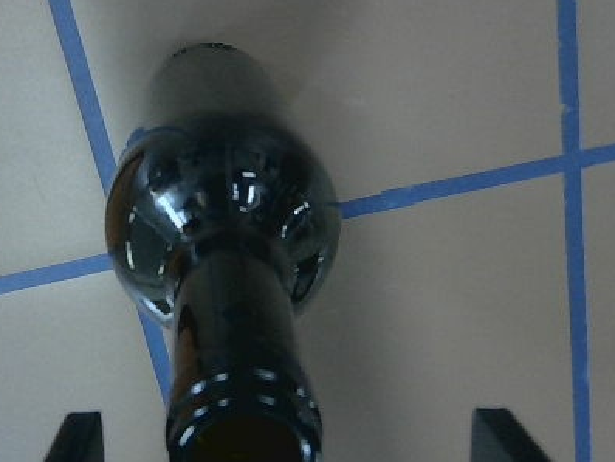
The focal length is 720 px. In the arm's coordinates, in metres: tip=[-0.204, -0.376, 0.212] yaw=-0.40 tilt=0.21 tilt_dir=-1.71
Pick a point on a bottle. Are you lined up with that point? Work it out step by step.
Bottle: pixel (222, 220)
Where the gripper would land: (230, 160)
Gap right in the picture: about -0.010 m
Gap up in the picture: about 0.035 m (measured parallel to the ground, though from here the point appears below the landing spot)
Picture right, in the arm's axes = (cos(yaw), sin(yaw)) = (cos(-0.40), sin(-0.40)) = (0.921, -0.389)
Picture up, in the arm's axes = (-sin(yaw), cos(yaw)) = (0.389, 0.921)
Move = gap right * picture right + gap up * picture up = -0.010 * (0.921, -0.389) + 0.035 * (0.389, 0.921) = (0.004, 0.036) m
Target = tip + move = (-0.204, -0.376) + (0.004, 0.036) = (-0.200, -0.340) m
Distance to move = sqrt(0.004^2 + 0.036^2) = 0.036 m
Lined up (within 0.02 m)? 0.036 >= 0.02, so no
